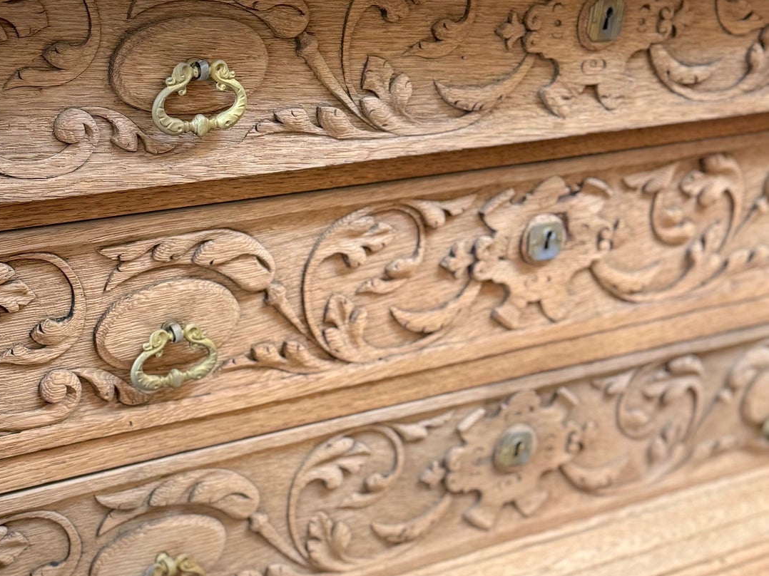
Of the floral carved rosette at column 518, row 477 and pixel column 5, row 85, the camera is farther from the floral carved rosette at column 518, row 477.
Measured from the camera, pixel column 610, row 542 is 1.76 meters away.
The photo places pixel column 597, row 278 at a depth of 1.68 meters.
